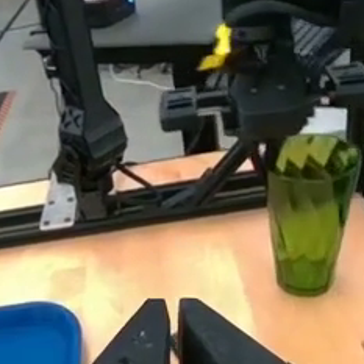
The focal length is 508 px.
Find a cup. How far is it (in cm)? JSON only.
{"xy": [311, 210], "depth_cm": 48.2}
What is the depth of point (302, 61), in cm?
39.9
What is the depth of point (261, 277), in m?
0.580
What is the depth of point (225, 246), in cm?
63.6
